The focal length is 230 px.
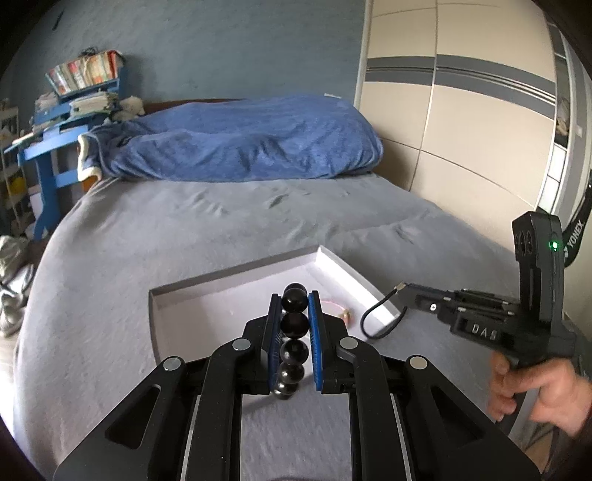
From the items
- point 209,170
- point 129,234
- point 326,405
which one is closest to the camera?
point 326,405

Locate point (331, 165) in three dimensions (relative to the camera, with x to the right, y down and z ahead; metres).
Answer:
(0.154, -0.340, 0.938)

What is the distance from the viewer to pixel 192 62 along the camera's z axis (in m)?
1.062

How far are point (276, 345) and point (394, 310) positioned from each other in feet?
0.819

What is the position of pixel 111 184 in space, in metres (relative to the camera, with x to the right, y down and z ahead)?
(-0.660, -0.215, 0.598)

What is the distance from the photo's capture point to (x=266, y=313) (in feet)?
0.991

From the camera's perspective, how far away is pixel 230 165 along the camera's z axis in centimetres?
83.7

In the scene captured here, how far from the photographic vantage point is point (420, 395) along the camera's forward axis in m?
0.047

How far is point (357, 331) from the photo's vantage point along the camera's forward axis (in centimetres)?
28.7

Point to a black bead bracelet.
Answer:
[294, 325]

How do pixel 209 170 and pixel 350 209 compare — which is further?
pixel 209 170

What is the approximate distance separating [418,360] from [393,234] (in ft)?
1.788

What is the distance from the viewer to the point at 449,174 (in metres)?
1.152

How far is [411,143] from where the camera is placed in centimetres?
137.0

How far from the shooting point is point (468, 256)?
0.487 m

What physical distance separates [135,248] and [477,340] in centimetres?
53.1

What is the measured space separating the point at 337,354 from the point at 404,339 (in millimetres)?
266

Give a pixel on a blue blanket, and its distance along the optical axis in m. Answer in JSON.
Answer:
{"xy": [236, 144], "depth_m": 0.835}

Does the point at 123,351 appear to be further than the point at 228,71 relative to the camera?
No
